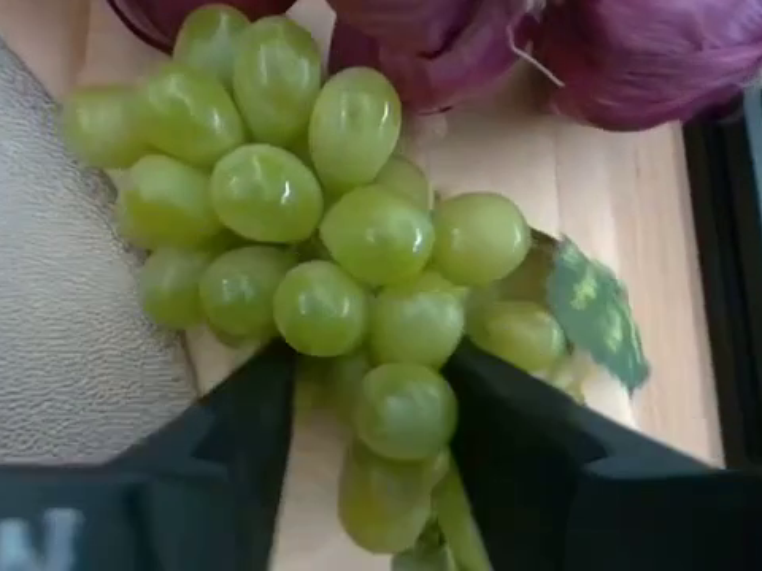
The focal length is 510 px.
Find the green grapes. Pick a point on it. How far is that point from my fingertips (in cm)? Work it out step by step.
Where the fingertips would meet: pixel (359, 372), depth ≈ 10.9 cm
Green grapes: pixel (329, 238), depth ≈ 9.3 cm
Ahead = object depth − fingertip depth = 9.3 − 10.9 = -1.6 cm
Right of the fingertips ≈ -0.7 cm
Down from the fingertips ≈ -2.7 cm
Total distance = √(ahead² + right² + down²) = √((-1.6)² + (-0.7)² + (-2.7)²) = 3.2 cm
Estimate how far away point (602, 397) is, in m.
0.112
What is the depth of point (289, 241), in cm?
9.7
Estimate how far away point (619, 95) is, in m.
0.101
